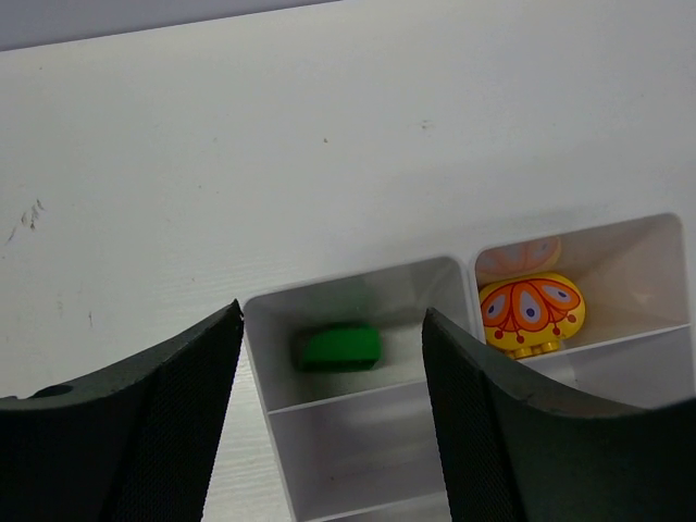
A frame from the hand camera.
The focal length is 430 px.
Prompt: quick q: the point at x=411, y=272 farther from cam than the point at x=148, y=63? Yes or no?
Response: No

Prompt: quick q: the point at x=82, y=99 farther from cam than the point at x=110, y=373? Yes or no?
Response: Yes

Prompt: does the camera sit more than 22 centimetres from the point at x=517, y=137
Yes or no?
Response: Yes

Prompt: please estimate depth for the point at x=244, y=278
(Unit: cm) Number only.
Response: 31.8

Prompt: Determine whether the point at x=143, y=300 is positioned at a distance of less than 20 centimetres from the camera. Yes or no?
Response: No

Prompt: If you measured straight from the point at x=110, y=373 to the point at x=517, y=137 with a ruler, what would you get? (Unit: cm) Number only.
Response: 33.8

Prompt: Report the point-to-point distance between the point at x=143, y=300 and the point at x=244, y=278. (Unit: cm) Number only.
Response: 7.8

